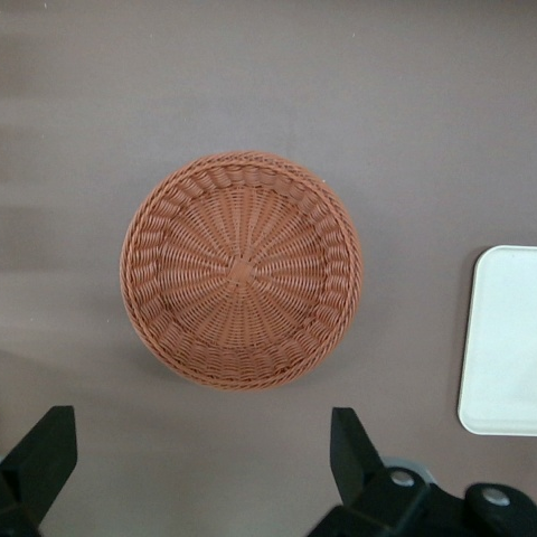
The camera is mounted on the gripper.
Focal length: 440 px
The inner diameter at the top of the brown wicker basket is 274 millimetres.
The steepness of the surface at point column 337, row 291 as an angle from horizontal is 60°.
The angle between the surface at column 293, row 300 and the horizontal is 2°.
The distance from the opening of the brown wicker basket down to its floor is 47 millimetres.
